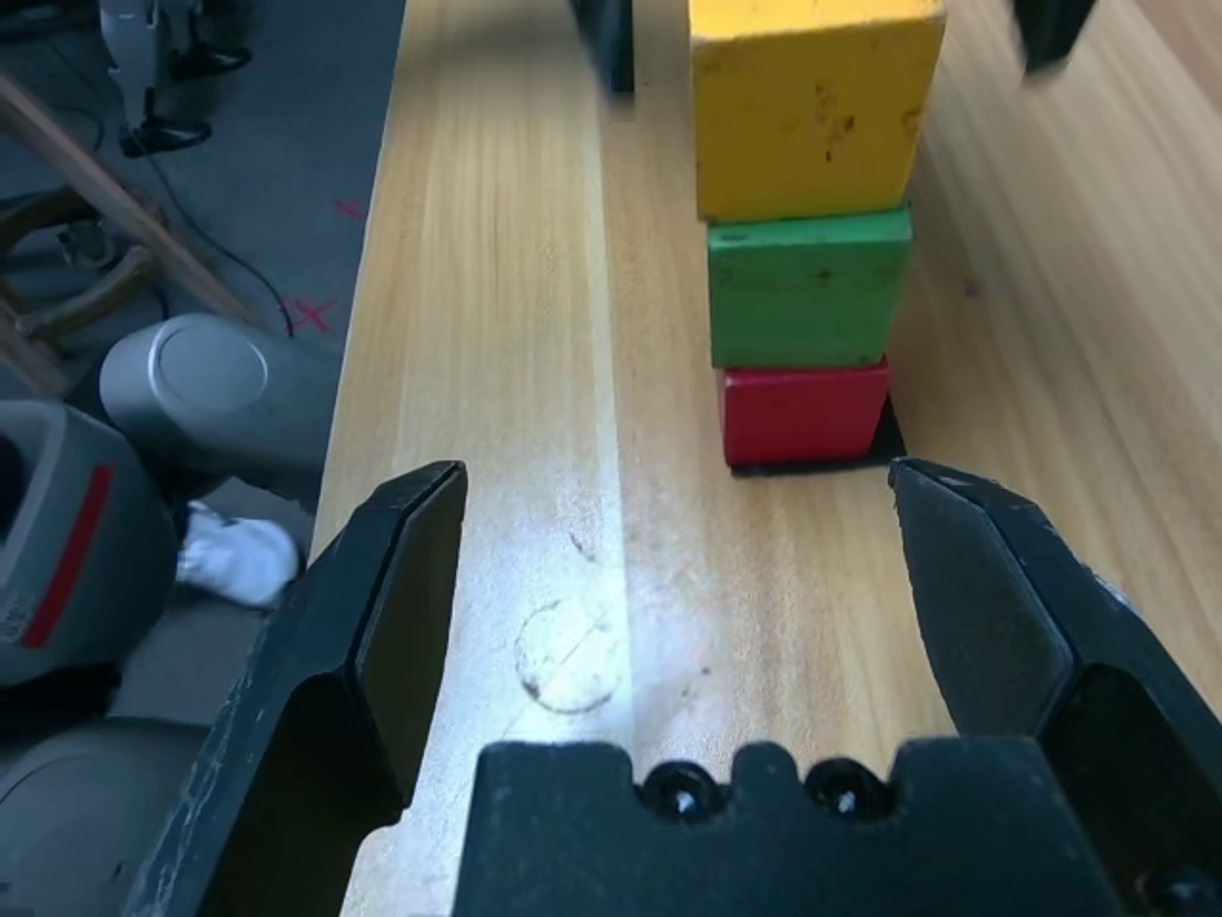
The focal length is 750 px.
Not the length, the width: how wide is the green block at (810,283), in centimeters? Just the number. 3.9
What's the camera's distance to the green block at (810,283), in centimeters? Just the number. 15.4
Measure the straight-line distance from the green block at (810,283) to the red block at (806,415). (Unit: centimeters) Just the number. 4.5
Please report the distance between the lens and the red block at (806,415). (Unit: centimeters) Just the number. 19.0
